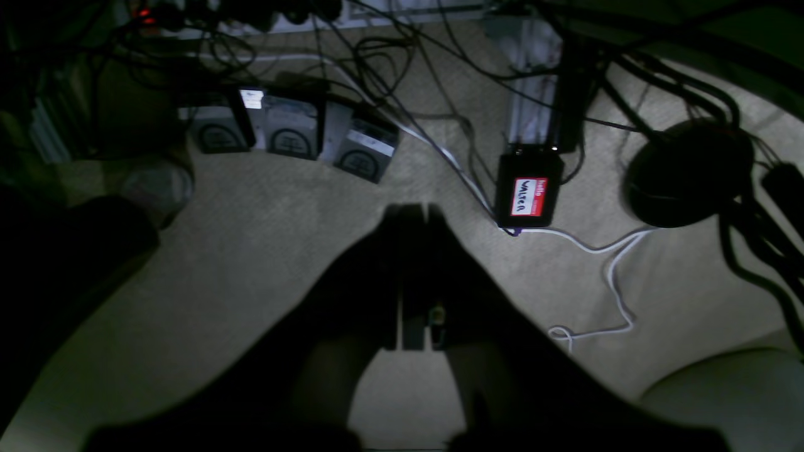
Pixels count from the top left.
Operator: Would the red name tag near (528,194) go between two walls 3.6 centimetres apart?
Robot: no
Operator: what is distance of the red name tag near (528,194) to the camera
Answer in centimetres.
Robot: 57.4 centimetres
